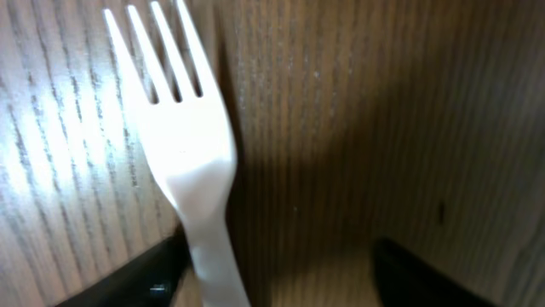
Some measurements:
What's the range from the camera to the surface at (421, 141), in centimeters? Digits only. 9.1
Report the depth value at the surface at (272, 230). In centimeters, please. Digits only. 9.7
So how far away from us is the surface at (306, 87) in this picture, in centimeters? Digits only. 8.2
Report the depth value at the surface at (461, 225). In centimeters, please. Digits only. 10.3
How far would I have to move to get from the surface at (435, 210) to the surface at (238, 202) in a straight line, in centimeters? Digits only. 7.1
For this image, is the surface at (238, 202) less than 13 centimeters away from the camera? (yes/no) yes
